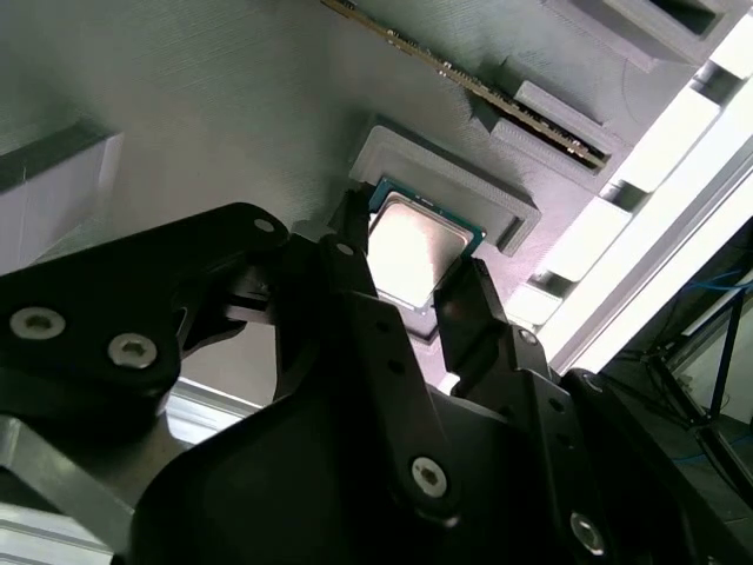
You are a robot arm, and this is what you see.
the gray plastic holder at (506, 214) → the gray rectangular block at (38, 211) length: 0.131 metres
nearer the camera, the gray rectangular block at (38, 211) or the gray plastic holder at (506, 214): the gray rectangular block
